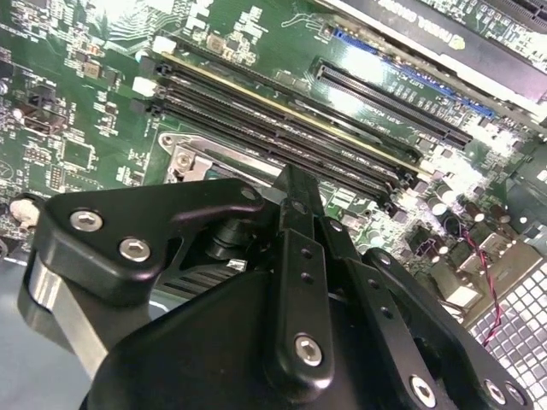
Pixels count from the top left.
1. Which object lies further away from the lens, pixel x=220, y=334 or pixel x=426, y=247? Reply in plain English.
Pixel x=426, y=247 is more distant.
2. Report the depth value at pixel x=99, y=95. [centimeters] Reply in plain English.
Looks like 17.6 centimetres.
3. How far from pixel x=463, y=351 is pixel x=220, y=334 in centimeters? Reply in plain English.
Approximately 6.5 centimetres.
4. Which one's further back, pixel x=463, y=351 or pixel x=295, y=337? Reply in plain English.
Pixel x=463, y=351 is further away.
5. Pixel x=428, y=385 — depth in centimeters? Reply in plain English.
The depth is 6.8 centimetres.
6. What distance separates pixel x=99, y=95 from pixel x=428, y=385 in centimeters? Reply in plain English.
It's about 18.8 centimetres.
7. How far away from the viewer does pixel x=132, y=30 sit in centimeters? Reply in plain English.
It's roughly 16.0 centimetres from the lens.
